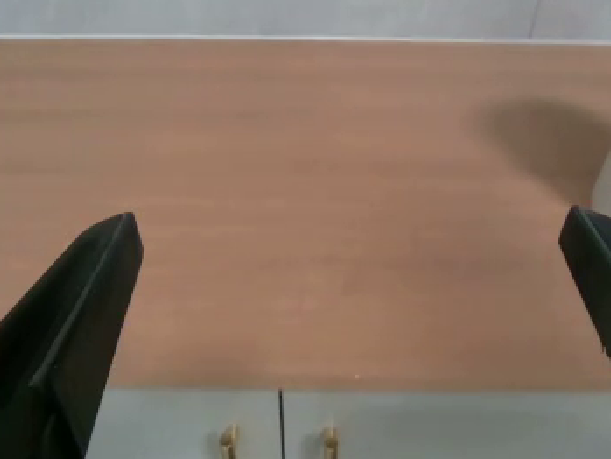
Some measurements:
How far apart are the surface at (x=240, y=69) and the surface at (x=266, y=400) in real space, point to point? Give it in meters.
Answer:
Straight line: 0.469 meters.
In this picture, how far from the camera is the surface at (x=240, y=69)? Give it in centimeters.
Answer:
I'd say 71.7 centimeters.
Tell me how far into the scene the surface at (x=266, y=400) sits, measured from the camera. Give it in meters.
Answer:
The camera is 0.367 meters from the surface at (x=266, y=400).
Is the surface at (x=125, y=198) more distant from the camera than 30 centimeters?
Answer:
yes
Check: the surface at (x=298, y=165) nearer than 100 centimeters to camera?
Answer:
yes
